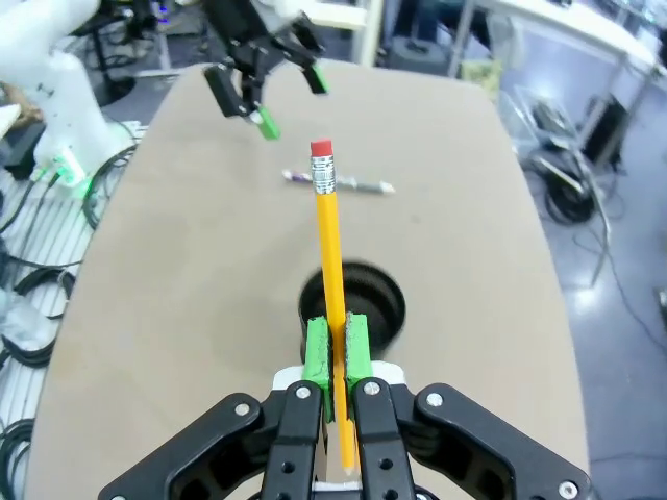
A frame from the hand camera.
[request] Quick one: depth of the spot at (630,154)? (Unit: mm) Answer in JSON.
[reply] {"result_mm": 2065}
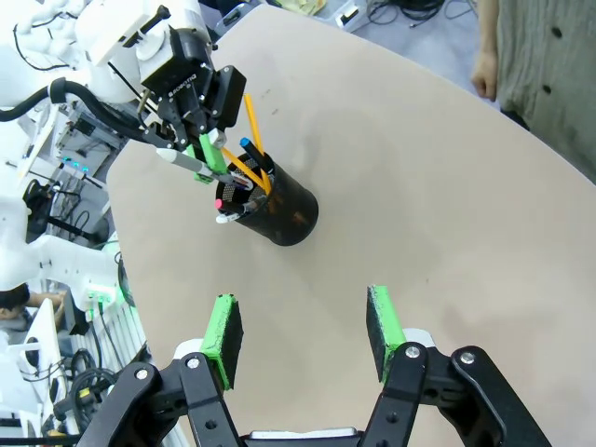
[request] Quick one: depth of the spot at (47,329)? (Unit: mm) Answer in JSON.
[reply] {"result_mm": 877}
